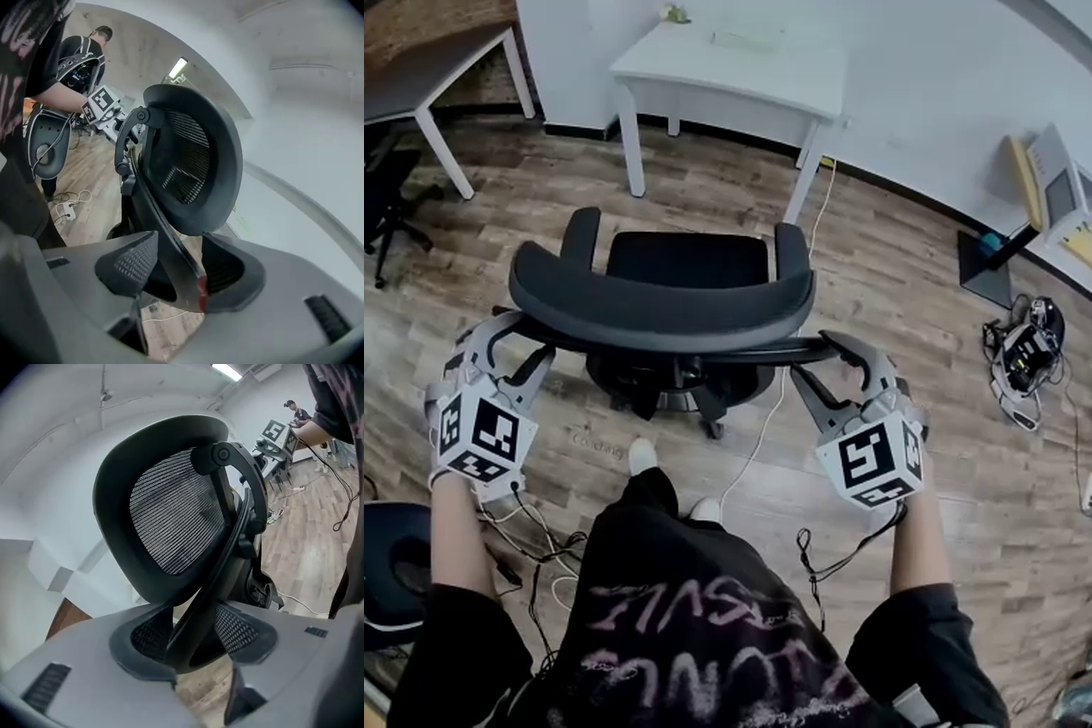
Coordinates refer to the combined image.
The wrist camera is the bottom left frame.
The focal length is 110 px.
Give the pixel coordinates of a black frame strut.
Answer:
[207,599]

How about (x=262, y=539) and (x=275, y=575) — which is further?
(x=262, y=539)

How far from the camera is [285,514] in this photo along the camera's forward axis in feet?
3.955

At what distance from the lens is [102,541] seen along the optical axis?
53.17 inches

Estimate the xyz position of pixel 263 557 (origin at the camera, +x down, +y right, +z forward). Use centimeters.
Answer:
(14.7, 100.0, 110.2)

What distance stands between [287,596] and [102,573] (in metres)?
2.190

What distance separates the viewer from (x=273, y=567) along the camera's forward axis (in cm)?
92.4

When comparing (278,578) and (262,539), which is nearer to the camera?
(278,578)

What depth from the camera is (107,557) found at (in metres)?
1.397

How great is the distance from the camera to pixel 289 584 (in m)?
0.685

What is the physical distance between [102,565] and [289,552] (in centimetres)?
240.2

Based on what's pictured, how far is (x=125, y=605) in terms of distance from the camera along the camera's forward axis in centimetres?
139.0

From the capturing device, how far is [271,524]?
1.321 metres

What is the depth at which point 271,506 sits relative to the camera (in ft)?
5.119

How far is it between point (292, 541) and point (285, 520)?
1.563ft

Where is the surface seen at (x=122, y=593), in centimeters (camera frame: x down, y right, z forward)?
(72.5, -91.7, 147.2)

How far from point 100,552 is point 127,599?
32.11 inches

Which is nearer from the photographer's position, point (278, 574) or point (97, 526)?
point (278, 574)
